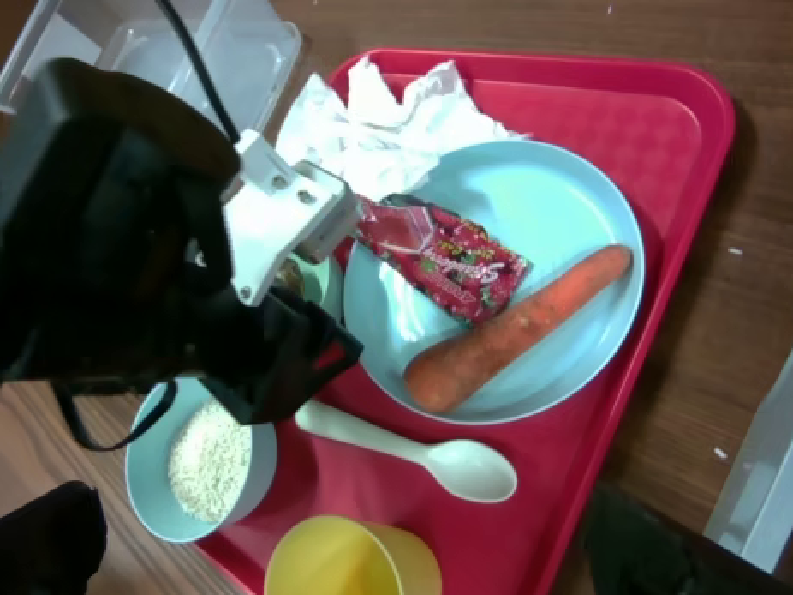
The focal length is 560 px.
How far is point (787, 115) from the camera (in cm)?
30.2
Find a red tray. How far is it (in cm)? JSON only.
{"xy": [641, 114], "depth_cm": 34.0}
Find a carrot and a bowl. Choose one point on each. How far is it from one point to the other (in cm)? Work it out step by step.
Carrot: at (458, 366), depth ≈ 31.0 cm
Bowl: at (172, 525), depth ≈ 38.9 cm
Offset across the image ≈ 22.0 cm
Depth offset = 38.9 - 31.0 = 7.9 cm
Straight-line distance = √(offset across the image² + depth offset²) = √(22.0² + 7.9²) = 23.4 cm
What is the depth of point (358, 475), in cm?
36.2
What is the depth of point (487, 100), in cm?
39.9
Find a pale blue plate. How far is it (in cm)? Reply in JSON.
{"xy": [523, 187], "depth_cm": 36.1}
